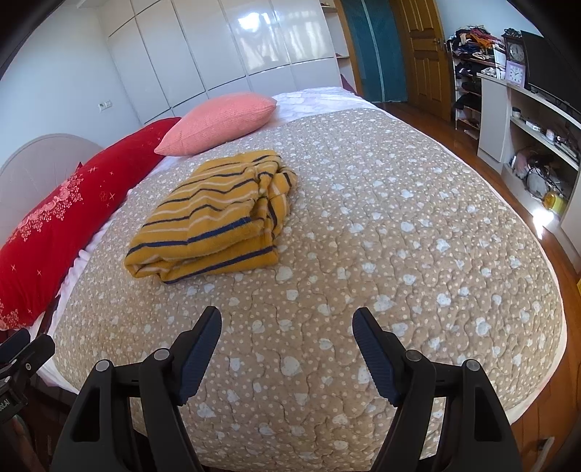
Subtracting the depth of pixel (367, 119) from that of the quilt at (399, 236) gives -0.266 meters.
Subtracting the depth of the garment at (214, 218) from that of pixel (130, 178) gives 0.434 meters.
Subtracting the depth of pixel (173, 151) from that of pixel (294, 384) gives -0.460 meters.
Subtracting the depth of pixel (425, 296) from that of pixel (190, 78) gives 1.357 meters.
